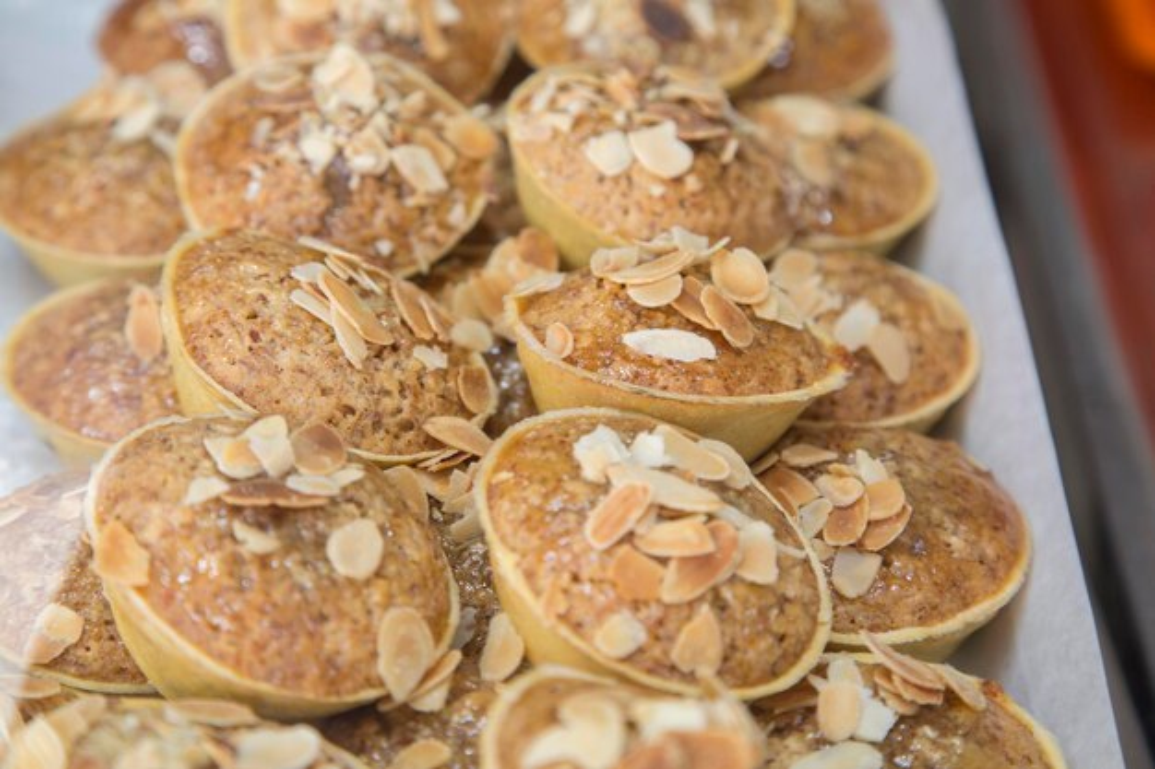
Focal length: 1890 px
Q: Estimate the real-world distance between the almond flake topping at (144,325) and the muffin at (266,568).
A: 11 centimetres
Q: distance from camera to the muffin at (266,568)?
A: I'd estimate 35 centimetres.
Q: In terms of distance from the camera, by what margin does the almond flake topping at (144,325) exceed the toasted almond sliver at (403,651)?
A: Roughly 8 centimetres.
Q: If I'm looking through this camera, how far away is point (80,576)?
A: The camera is 38 centimetres from point (80,576).
